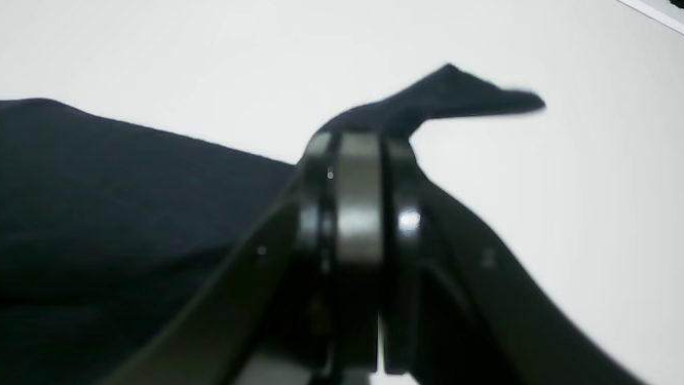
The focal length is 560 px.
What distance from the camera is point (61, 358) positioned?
229 millimetres

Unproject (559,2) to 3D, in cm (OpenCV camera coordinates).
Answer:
(16.3, -14.3, 41.6)

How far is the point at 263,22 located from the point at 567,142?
22.5 cm

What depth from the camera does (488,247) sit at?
86 millimetres

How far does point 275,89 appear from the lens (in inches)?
12.74

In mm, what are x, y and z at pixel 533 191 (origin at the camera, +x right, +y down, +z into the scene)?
(130, -1, 376)

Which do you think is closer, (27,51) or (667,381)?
(27,51)

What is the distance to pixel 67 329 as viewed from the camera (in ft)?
0.761

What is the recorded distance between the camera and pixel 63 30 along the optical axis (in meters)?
0.289

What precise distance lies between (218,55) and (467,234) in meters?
0.256

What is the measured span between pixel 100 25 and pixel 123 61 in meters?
0.022

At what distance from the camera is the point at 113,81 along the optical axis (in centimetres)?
29.3

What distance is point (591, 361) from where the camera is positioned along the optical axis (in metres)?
0.063

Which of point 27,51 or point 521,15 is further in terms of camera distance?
point 521,15

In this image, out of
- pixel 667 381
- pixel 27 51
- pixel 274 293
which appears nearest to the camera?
pixel 274 293

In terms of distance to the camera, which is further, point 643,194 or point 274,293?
point 643,194

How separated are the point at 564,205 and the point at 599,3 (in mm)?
171

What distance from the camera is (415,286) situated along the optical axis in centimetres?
9.3

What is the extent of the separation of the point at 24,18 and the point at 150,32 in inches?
2.29

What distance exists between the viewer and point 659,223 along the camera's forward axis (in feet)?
1.354

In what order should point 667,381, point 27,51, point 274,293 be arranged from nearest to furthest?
point 274,293
point 27,51
point 667,381

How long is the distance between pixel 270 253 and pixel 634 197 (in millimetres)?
394

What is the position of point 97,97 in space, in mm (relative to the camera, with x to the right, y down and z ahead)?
(-123, -48, 289)
